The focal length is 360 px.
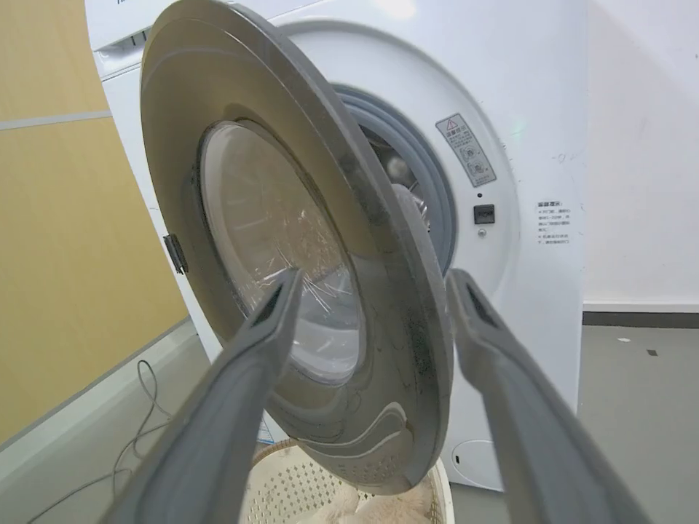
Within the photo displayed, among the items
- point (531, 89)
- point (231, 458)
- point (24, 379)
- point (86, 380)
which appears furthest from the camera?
point (86, 380)

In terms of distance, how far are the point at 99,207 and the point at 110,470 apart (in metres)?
0.693

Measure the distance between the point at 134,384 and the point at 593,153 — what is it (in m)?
1.406

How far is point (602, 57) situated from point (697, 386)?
2.267 feet

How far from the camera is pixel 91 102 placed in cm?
101.3

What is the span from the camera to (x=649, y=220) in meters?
0.745

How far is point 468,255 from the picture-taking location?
42.6cm

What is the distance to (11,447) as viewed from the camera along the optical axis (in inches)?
33.74

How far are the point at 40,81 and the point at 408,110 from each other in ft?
3.403

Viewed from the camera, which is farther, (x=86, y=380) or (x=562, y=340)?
(x=86, y=380)

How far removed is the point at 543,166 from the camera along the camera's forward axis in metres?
0.337

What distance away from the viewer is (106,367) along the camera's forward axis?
1062 mm

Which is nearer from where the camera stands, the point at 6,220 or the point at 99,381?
the point at 6,220

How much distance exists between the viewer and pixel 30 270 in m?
0.895

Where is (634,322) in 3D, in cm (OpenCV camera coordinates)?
(71.0, 15.0, 83.8)

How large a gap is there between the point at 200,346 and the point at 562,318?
1.168 meters

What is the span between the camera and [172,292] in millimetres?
1242

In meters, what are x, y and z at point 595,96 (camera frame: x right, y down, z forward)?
(0.509, -0.344, 0.697)

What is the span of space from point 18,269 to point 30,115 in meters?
0.384

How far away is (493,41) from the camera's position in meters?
0.315

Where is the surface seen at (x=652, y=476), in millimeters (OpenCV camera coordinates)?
(495, 352, 536)

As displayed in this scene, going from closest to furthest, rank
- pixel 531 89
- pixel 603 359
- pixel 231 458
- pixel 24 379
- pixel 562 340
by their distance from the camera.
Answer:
pixel 231 458
pixel 531 89
pixel 562 340
pixel 603 359
pixel 24 379

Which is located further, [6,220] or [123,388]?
[123,388]
